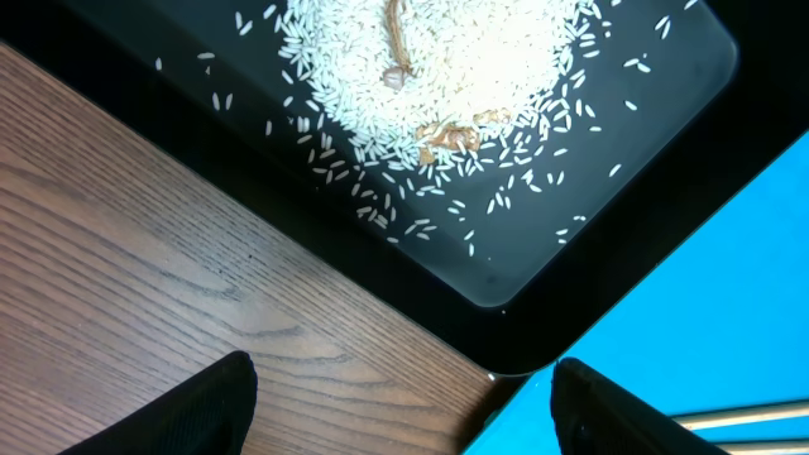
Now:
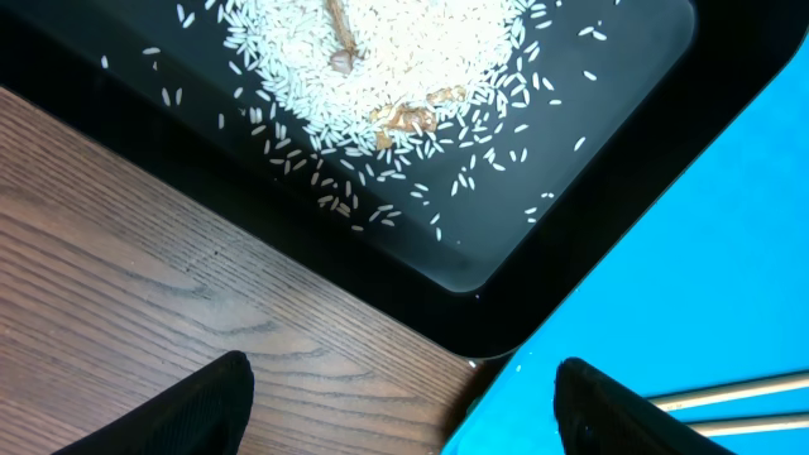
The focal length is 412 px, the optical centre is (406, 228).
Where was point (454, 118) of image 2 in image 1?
[497, 138]
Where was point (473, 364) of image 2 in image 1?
[492, 377]
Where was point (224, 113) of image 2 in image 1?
[272, 120]
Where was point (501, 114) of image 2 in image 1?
[542, 137]
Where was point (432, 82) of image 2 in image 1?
[480, 103]
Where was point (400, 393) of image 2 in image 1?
[418, 402]
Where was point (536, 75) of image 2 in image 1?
[580, 101]
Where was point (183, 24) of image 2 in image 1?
[240, 32]
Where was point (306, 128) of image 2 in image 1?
[352, 140]
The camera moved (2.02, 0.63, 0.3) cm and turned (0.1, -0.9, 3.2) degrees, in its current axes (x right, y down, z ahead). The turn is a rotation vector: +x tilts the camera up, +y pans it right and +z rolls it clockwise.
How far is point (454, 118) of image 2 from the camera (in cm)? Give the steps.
Same point in image 1: (497, 138)
Lens distortion: small
Without the rotation = (497, 138) rotated by (-0.1, 0.9, -3.2) degrees = (499, 133)
Parallax in x = 499 − 454 = 45 px
Pixels from centre = 499 − 406 = 93 px
Depth = (focal length × move right − pixels from centre × move ahead) / parallax = (412 × 2.02 − 93 × 0.3) / 45 = (832.24 − 27.9) / 45 = 804.34 / 45 = 17.9 cm
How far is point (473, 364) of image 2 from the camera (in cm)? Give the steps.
Same point in image 1: (492, 377)
Lens distortion: small
Without the rotation = (492, 377) rotated by (-0.1, 0.9, -3.2) degrees = (507, 373)
Parallax in x = 507 − 473 = 34 px
Pixels from centre = 507 − 406 = 101 px
Depth = (focal length × move right − pixels from centre × move ahead) / parallax = (412 × 2.02 − 101 × 0.3) / 34 = (832.24 − 30.3) / 34 = 801.94 / 34 = 23.6 cm
